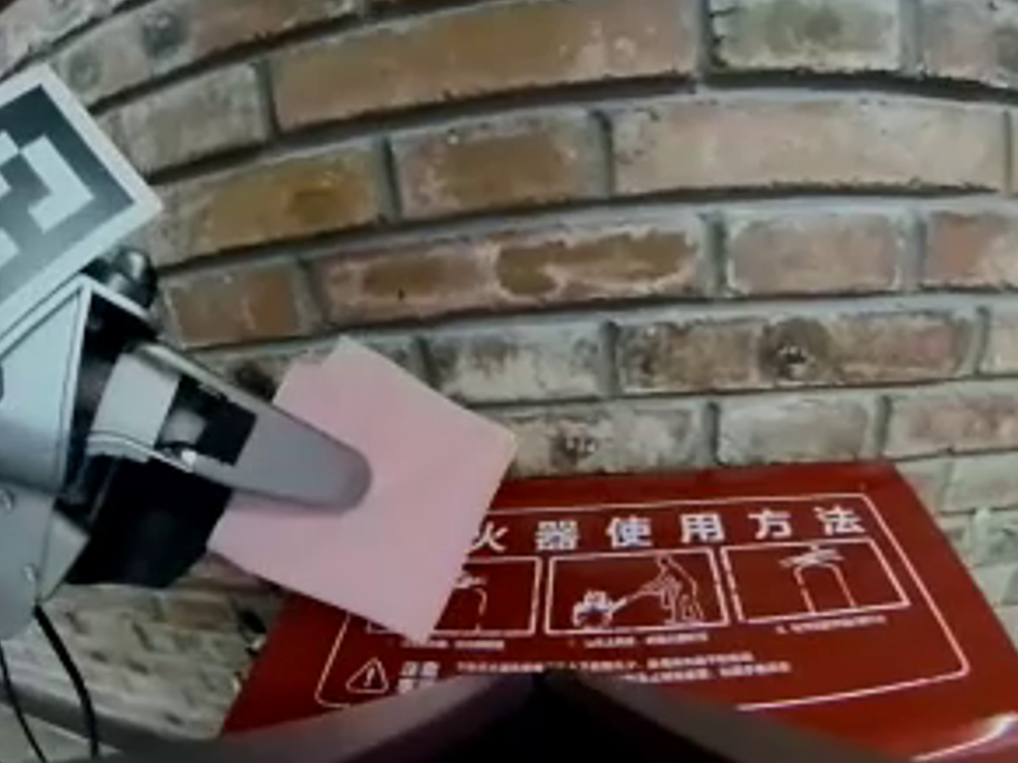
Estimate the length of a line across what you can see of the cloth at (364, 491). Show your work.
True size ≈ 10.5 cm
Edges: (315, 601), (416, 378)
Size in the image = √((416 − 315)² + (601 − 378)²) = 245 px
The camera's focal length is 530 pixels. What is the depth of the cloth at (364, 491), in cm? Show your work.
Depth = focal length × true size / size in the image = 530 × 10.5 / 245 = 22.7 cm
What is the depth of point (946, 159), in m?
0.245
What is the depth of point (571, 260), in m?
0.293
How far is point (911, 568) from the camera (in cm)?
23.2
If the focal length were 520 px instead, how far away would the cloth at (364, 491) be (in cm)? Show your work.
Depth = focal length × true size / size in the image = 520 × 10.5 / 245 = 22.3 cm
